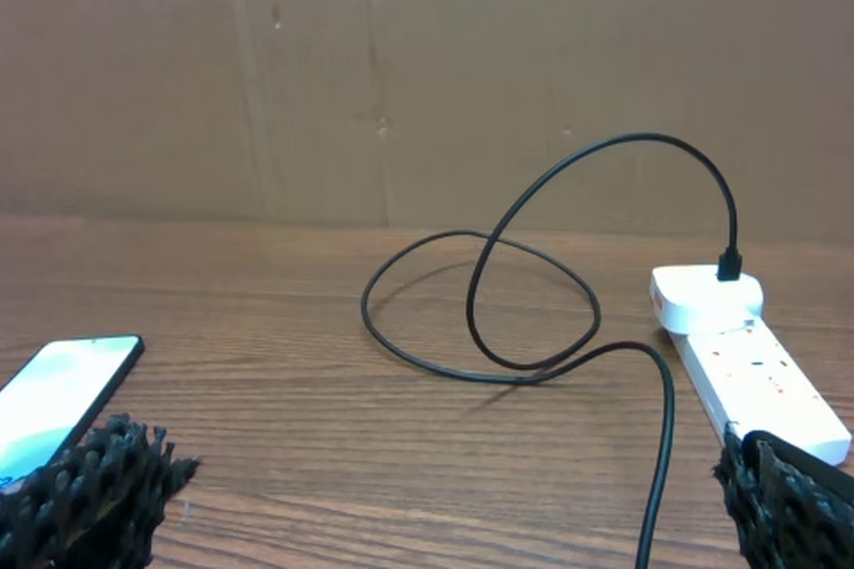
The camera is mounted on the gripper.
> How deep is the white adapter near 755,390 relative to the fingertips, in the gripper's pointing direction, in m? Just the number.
0.208
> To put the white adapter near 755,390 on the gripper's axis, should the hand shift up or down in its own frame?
down
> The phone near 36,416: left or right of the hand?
left
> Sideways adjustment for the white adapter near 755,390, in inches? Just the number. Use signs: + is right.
7.0
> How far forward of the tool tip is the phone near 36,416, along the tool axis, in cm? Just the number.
21.6
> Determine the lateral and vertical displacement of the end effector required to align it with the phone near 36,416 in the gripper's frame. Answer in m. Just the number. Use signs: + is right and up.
[-0.272, -0.182]
